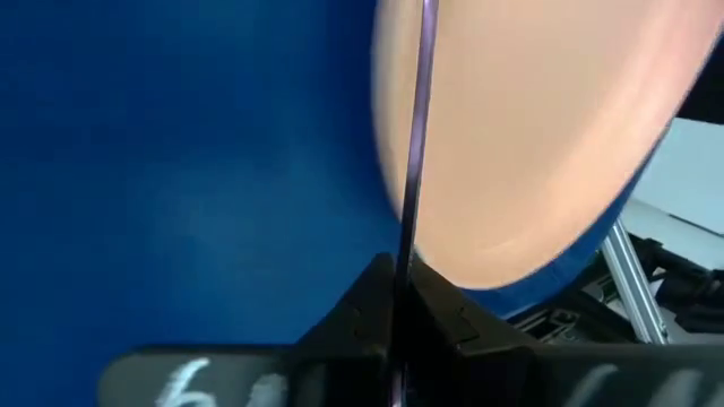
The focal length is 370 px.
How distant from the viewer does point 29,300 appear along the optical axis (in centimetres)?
10.7

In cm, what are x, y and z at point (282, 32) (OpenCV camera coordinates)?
(-2.6, -5.5, 11.4)

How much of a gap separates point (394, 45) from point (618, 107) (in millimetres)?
212

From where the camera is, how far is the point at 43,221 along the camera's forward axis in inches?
3.94

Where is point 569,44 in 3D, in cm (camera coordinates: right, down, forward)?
(11.1, -8.8, 19.6)

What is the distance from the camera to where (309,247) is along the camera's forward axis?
162 mm

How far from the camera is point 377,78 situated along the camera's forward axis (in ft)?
0.344

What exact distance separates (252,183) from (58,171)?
55 mm

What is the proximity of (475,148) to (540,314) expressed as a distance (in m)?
0.267

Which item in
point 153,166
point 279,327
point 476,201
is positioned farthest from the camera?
point 476,201

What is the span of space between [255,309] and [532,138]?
0.180 m

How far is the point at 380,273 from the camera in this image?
8.8 centimetres

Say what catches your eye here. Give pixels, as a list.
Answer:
- fork (415, 136)

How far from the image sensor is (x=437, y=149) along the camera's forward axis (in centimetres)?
17.0

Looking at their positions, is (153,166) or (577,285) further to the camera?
(577,285)

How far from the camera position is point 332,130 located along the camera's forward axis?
141 millimetres

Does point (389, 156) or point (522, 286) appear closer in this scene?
point (389, 156)

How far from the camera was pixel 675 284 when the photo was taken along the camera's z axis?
500 millimetres
